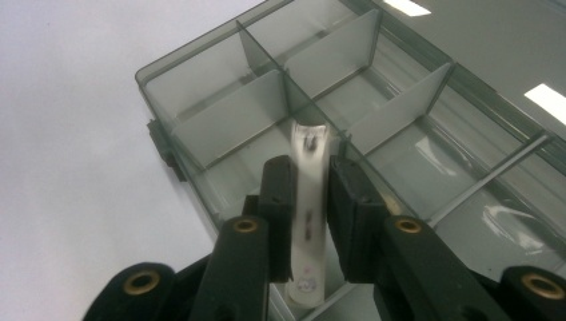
Prompt: I need the actual distance from the metal clipper at 307,181 to pixel 280,246, not the on-screen one. In cm, please.
Response: 2.2 centimeters

Prompt: Of pixel 134,58 and the metal clipper at 307,181, which has the smaller depth?
Response: the metal clipper at 307,181

Prompt: From the camera's point of view, which is nearer: pixel 333,211 or pixel 96,173?
Response: pixel 333,211

Prompt: I need the actual distance from pixel 397,107 to pixel 96,173, not the on-screen one. In cm, please.
Response: 17.8 centimeters

